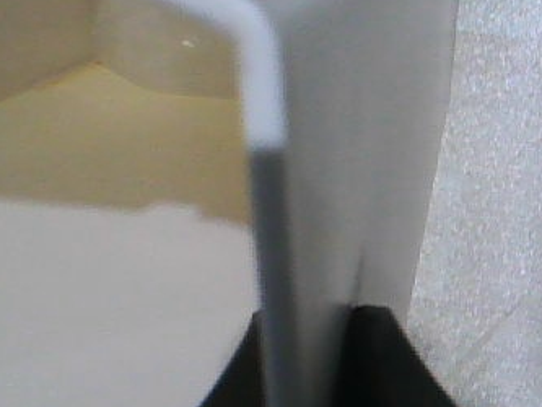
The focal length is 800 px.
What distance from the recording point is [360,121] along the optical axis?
0.103 meters

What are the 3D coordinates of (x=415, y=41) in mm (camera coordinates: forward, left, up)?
(170, -31, 35)

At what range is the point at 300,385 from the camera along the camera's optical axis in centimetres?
9.4

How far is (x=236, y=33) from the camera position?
6.4 centimetres

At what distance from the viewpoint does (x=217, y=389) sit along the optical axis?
0.092 meters

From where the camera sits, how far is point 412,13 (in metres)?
0.145

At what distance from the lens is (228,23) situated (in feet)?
0.209

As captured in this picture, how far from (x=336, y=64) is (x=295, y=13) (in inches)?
0.62

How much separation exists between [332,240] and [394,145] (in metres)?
0.056

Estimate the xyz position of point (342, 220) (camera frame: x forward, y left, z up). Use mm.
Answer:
(103, -9, -2)

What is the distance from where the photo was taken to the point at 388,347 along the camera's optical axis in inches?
3.99

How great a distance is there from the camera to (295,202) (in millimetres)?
74

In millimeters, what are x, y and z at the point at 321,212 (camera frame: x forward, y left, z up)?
(87, -6, -1)

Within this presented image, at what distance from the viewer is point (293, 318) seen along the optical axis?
99mm

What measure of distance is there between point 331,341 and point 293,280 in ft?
0.104

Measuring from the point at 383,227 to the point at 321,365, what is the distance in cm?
5.7
